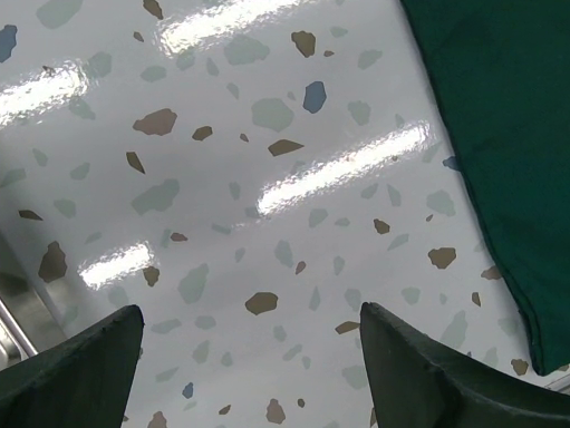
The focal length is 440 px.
> depth of pixel <20, 60>
a) 12.4 in
b) 7.5 in
b)
> Depth estimate for pixel <12, 98>, please.
a) 7.7 in
b) 5.0 in
a)
> Can you measure pixel <145, 45> to pixel <77, 90>?
a) 5.9 in
b) 1.5 in
c) 3.0 in
b)
